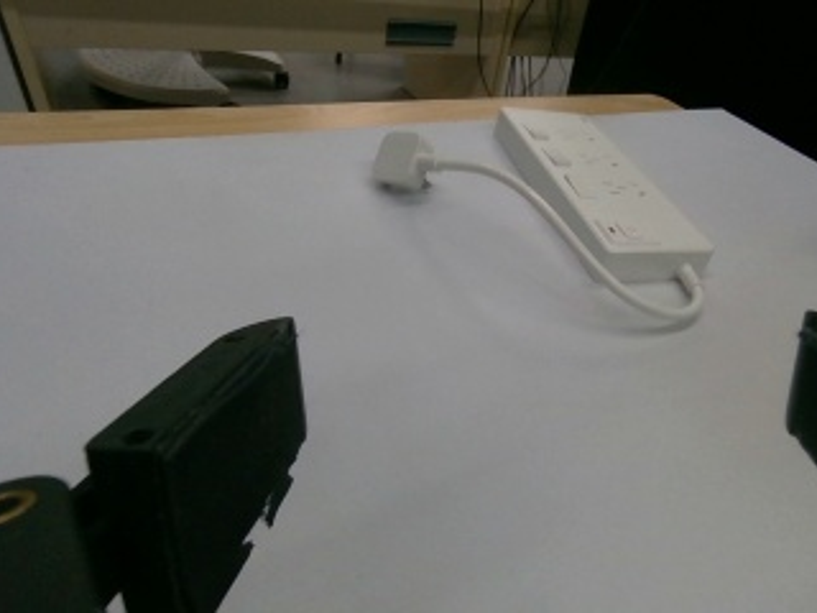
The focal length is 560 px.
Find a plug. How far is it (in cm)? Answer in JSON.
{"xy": [402, 159], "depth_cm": 36.7}
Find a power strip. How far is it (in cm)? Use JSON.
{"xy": [629, 223], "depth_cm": 37.1}
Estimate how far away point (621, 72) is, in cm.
131.9
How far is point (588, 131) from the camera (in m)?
0.483
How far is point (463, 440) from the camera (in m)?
0.242
